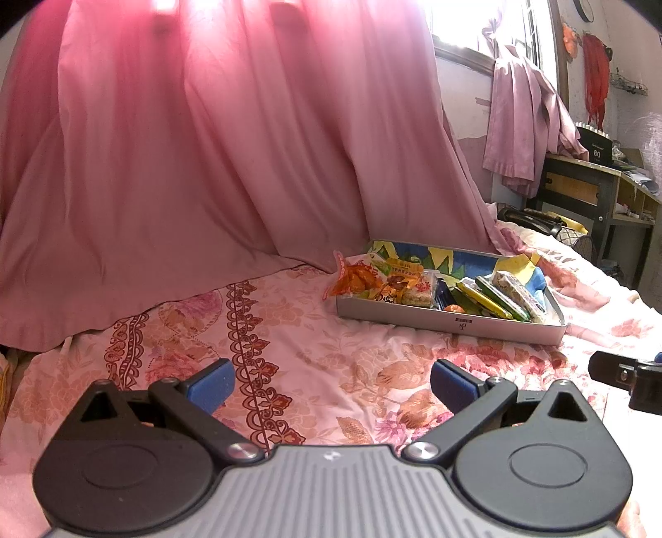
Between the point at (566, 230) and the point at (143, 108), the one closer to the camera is the point at (143, 108).
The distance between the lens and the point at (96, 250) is 16.9 inches.
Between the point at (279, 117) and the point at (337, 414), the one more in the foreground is the point at (337, 414).
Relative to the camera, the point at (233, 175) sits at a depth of 20.7 inches.
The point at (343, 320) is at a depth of 17.0 inches.
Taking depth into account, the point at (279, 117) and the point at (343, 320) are 15.9 inches apart.
